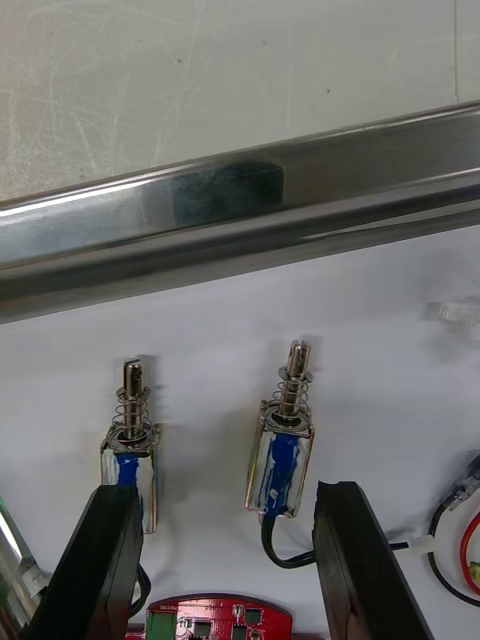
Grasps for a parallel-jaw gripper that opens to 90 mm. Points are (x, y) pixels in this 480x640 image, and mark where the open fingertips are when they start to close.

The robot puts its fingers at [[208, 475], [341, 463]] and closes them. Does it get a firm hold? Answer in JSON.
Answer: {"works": true}

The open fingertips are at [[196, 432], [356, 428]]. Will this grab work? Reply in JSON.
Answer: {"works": true}

